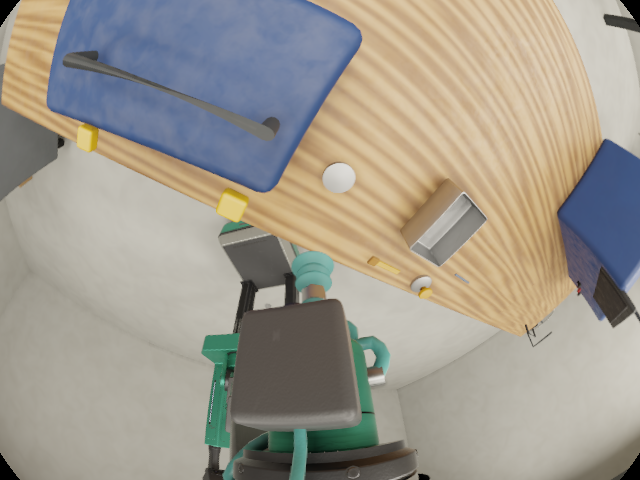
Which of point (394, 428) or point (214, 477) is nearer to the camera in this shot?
point (214, 477)

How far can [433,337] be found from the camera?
10.291 feet

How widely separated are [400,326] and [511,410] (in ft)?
11.088

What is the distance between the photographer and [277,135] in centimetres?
31.9

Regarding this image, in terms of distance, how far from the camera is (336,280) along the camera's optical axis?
2.081 meters

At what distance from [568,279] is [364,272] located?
194.5cm

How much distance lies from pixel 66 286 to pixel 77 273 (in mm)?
862

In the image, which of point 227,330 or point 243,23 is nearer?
point 243,23

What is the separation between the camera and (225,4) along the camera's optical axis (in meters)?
0.181

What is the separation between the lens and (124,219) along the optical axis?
4.935ft

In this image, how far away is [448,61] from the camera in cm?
37.0

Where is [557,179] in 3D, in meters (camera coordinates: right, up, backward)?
(0.962, 0.245, -0.560)

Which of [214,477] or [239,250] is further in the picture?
[239,250]

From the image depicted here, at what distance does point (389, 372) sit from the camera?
4.000 metres

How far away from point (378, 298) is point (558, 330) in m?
3.949

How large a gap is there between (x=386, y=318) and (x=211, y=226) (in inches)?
84.50

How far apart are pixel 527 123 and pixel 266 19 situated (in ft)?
2.473

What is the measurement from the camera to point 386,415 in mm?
4358

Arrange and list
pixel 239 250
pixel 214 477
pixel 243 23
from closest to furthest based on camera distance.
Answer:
pixel 243 23
pixel 214 477
pixel 239 250

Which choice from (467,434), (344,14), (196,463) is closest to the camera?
(344,14)

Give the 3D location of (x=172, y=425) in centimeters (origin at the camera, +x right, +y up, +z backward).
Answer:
(-224.3, -282.1, -220.0)

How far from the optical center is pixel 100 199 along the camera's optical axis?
1.350m

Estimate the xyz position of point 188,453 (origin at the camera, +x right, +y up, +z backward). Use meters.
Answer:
(-1.965, -3.191, -1.993)
